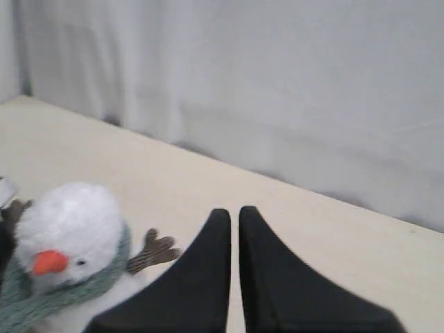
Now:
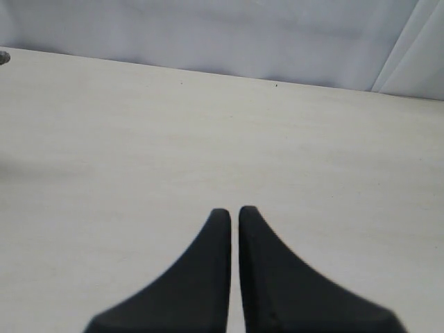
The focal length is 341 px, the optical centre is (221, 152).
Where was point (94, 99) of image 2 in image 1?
hidden
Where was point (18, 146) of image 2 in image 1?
hidden
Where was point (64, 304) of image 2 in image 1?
out of view
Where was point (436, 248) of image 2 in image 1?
out of view
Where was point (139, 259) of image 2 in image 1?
out of view
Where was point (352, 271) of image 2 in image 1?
out of view
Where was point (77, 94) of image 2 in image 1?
hidden
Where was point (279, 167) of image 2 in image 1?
out of view
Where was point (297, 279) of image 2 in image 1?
on the gripper
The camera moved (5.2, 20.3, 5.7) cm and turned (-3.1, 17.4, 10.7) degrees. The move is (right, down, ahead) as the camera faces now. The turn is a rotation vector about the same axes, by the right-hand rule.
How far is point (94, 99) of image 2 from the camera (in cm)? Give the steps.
Same point in image 1: hidden, so can't triangulate
Estimated depth ≈ 53.9 cm
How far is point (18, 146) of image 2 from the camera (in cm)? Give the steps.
Same point in image 1: hidden, so can't triangulate
Estimated depth ≈ 42.1 cm
